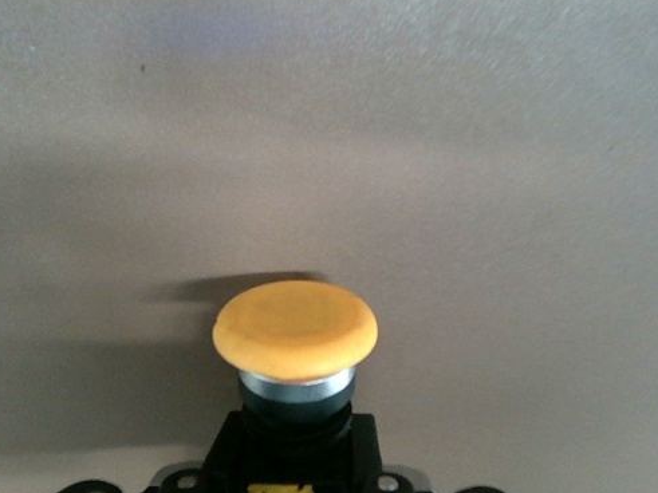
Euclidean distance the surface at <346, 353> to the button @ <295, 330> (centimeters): 1.3
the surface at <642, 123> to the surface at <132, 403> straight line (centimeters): 16.4
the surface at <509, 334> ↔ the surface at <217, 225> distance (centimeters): 9.7
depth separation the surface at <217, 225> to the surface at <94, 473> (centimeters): 2.7
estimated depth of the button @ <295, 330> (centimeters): 12.1
